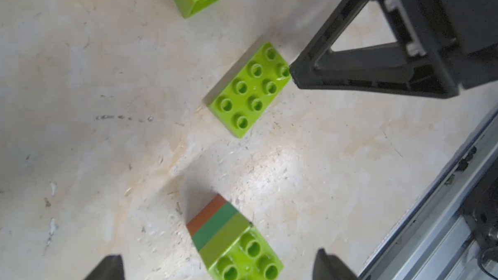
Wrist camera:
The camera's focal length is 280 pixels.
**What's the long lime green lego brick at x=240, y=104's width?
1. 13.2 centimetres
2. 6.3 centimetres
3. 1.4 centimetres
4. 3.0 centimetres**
4.

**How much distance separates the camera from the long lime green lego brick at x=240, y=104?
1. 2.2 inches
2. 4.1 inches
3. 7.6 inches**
3.

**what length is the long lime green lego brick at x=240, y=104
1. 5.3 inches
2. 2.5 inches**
2.

